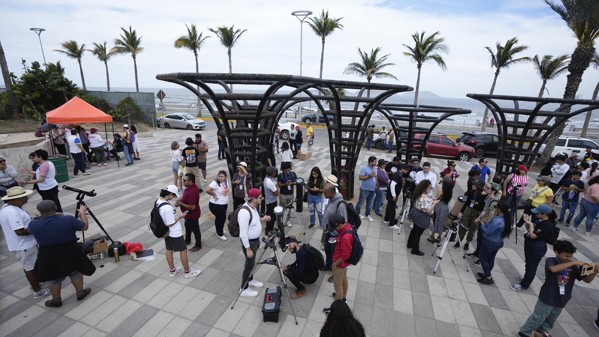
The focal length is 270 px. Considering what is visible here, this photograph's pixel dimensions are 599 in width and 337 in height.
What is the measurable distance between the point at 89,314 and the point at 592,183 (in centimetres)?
1141

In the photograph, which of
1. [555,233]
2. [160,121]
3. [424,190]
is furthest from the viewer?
[160,121]

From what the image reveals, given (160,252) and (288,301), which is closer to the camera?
(288,301)

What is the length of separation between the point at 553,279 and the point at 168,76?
294 inches

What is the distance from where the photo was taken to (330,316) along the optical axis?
250 cm

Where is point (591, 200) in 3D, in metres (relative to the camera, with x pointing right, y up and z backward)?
(7.64, -0.83, -7.03)

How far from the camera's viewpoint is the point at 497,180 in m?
6.49

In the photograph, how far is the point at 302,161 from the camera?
570 inches

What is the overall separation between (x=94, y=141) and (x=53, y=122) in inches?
67.7

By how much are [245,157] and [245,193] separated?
1517 millimetres

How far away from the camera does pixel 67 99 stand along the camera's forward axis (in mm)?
18844

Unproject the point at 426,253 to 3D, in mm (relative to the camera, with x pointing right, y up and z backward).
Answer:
(2907, -1953, -6172)

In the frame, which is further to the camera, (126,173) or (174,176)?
(126,173)

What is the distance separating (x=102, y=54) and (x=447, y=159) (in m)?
41.5

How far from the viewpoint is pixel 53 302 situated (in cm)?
431

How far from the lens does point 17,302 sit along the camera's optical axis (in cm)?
445

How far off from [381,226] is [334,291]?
3.14 metres

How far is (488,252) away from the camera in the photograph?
5031 millimetres

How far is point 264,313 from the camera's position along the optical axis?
4.11 metres

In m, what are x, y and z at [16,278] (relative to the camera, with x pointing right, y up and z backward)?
(-5.27, -2.04, -5.02)

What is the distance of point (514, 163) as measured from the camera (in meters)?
8.55

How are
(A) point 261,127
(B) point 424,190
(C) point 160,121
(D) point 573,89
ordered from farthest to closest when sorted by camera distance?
(C) point 160,121
(D) point 573,89
(A) point 261,127
(B) point 424,190

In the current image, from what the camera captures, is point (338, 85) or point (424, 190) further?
point (338, 85)
